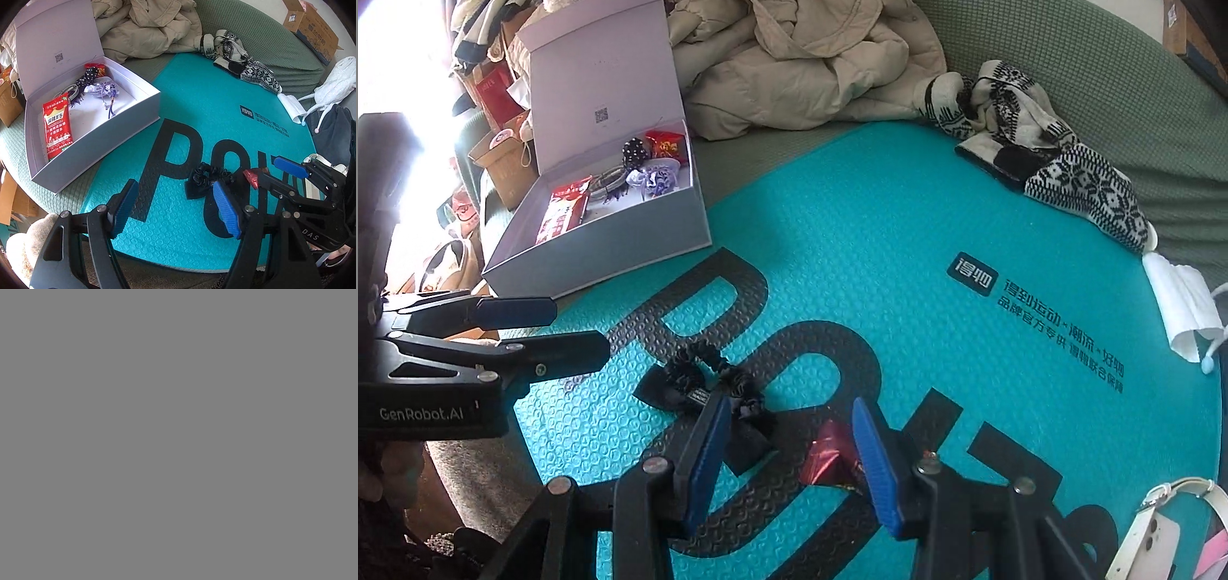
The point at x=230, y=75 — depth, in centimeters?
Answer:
50.8
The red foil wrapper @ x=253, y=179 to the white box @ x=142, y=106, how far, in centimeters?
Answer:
24.9
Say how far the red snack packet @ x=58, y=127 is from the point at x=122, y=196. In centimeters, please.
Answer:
22.5
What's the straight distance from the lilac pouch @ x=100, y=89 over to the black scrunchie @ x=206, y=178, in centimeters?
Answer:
29.3
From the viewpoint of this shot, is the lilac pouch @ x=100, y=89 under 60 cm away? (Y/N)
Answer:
Y.
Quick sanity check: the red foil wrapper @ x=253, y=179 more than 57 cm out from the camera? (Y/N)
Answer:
N.
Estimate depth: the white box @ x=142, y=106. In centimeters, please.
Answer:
22.2
